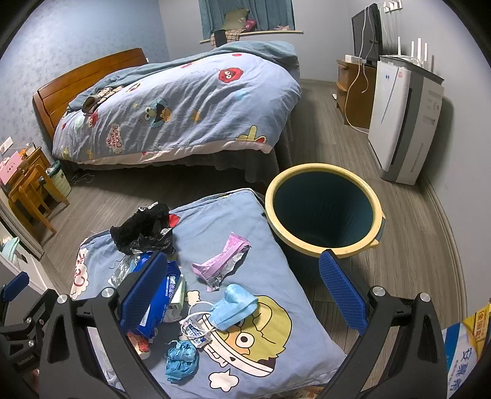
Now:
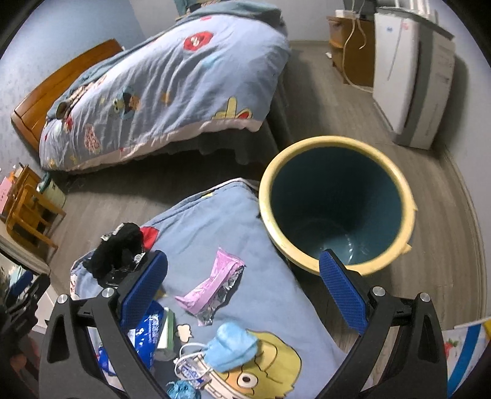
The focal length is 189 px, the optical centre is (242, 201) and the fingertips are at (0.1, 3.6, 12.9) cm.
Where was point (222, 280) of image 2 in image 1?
[232, 254]
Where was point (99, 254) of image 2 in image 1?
[132, 222]
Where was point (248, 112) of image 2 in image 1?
[264, 138]
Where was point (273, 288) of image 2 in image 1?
[271, 263]
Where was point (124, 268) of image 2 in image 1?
[151, 237]
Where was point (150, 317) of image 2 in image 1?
[168, 277]
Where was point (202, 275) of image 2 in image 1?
[214, 253]
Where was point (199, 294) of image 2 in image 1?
[212, 264]
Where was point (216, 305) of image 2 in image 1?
[225, 273]
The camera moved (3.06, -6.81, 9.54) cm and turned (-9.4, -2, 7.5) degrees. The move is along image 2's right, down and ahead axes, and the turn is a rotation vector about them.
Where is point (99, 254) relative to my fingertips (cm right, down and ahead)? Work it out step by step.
Match in image 1: (132, 222)
Lens distortion: too large to triangulate
Estimated depth ≈ 22.4 cm
Right of the camera ≈ -22.3 cm
Down from the camera ≈ 8.3 cm
From the fingertips = (right, down, depth) − fingertips = (-22.3, 8.3, 22.4) − (0.1, 3.6, 12.9) = (-22.4, 4.7, 9.5) cm
Between the fingers? no
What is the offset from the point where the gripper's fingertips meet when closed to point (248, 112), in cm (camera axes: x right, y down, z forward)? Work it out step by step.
Match in image 1: (264, 138)
Lens distortion: too large to triangulate
Estimated depth ≈ 29.0 cm
Right of the camera ≈ 1.0 cm
Down from the camera ≈ -14.8 cm
From the fingertips = (right, down, depth) − fingertips = (1.0, -14.8, 29.0) − (0.1, 3.6, 12.9) = (0.9, -18.4, 16.1) cm
Between the fingers? no
